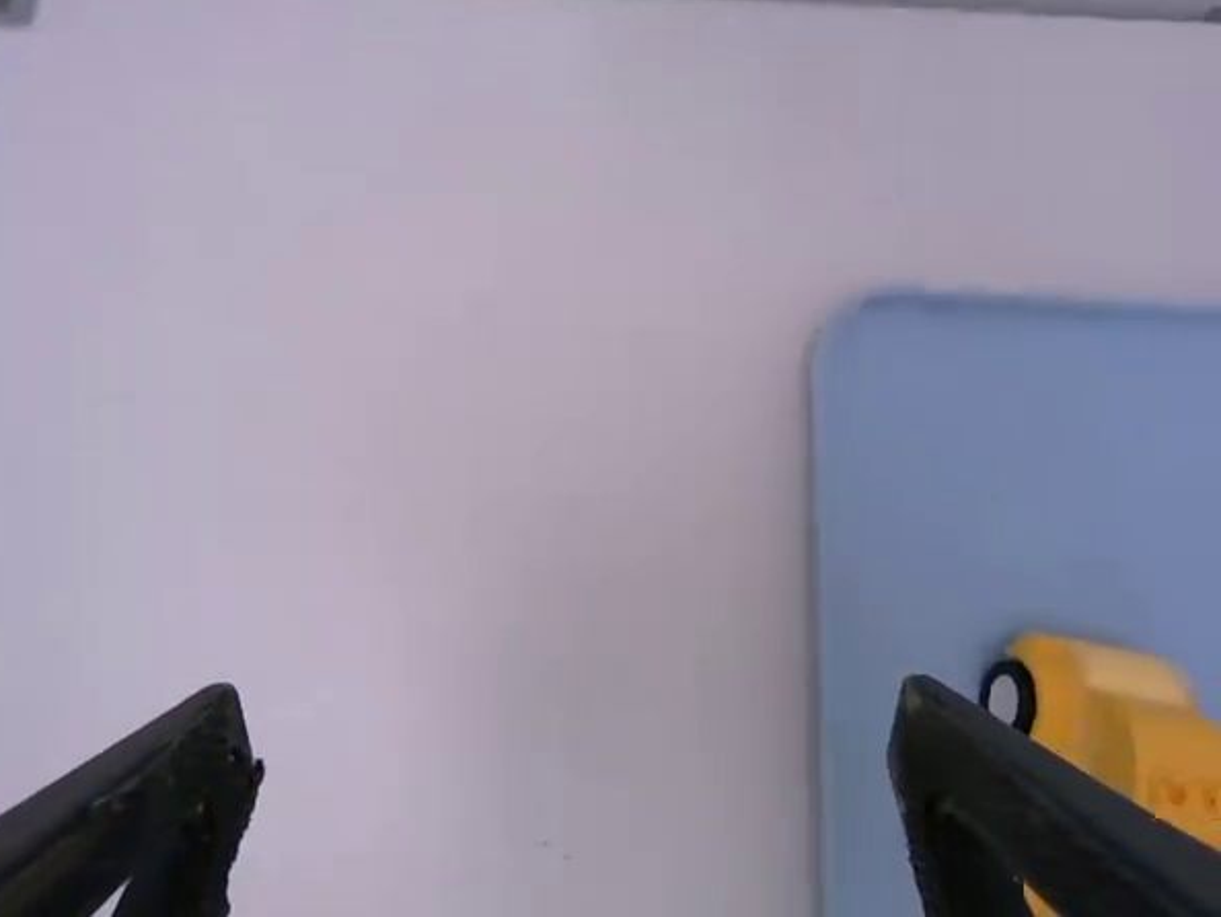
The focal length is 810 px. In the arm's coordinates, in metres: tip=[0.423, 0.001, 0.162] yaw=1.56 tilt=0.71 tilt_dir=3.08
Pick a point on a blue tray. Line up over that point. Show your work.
Blue tray: pixel (1014, 463)
Spot straight below the gripper: (552, 670)
Gap right in the image ~ 0.178 m
Gap up in the image ~ 0.075 m
Image right, in the arm's axes = (cos(yaw), sin(yaw)) = (cos(1.56), sin(1.56)) = (0.011, 1.000)
Image up, in the arm's axes = (-sin(yaw), cos(yaw)) = (-1.000, 0.011)
Move = gap right * image right + gap up * image up = 0.178 * (0.011, 1.000) + 0.075 * (-1.000, 0.011) = (-0.073, 0.179) m
Goal = tip + move = (0.423, 0.001) + (-0.073, 0.179) = (0.350, 0.180) m
Distance to move = sqrt((-0.073)**2 + 0.179**2) = 0.193 m
Lined up before the move (within 0.02 m)? 0.193 >= 0.02, so no
